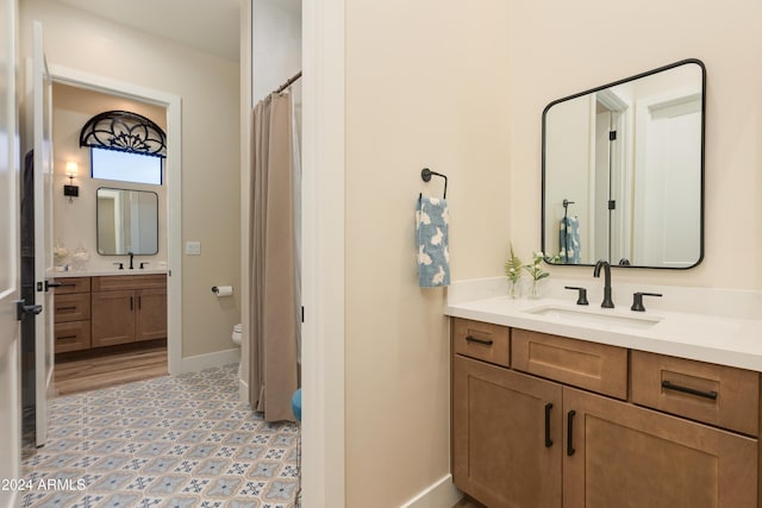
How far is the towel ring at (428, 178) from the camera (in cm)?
145.8
